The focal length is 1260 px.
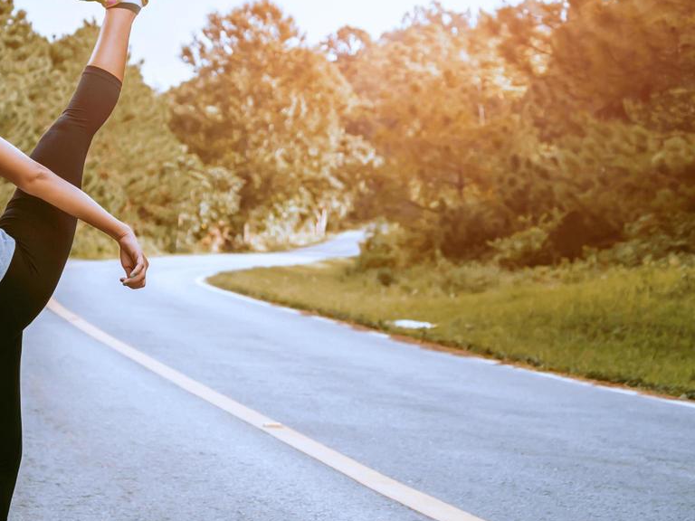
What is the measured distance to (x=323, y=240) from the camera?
70.2 m

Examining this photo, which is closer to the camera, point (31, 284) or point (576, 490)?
point (31, 284)

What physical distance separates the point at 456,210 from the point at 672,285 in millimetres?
12420

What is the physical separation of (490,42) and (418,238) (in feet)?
17.1

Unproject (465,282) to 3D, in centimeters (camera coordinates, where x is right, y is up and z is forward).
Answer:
(239, -45, 2541)

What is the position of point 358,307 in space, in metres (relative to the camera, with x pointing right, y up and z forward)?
(0.18, -0.72, 19.50)

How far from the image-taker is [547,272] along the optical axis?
25.0 metres

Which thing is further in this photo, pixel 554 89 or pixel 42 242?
pixel 554 89

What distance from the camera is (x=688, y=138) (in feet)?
65.7

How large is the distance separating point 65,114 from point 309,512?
2.20 m

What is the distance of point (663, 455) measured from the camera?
681 cm

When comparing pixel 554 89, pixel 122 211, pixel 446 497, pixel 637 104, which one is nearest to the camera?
pixel 446 497

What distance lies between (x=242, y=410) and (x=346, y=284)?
20820mm

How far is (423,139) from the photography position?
3113 centimetres

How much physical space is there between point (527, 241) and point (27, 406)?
2053 cm

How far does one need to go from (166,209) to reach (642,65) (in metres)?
43.1

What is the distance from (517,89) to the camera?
104ft

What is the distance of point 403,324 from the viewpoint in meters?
16.0

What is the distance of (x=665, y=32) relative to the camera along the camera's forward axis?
41.0 feet

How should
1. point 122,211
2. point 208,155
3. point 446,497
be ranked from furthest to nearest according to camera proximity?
point 208,155
point 122,211
point 446,497

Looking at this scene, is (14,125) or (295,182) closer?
(14,125)

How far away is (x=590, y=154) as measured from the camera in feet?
83.9

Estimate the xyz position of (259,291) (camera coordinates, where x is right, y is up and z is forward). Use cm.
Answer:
(-155, -55, 2238)
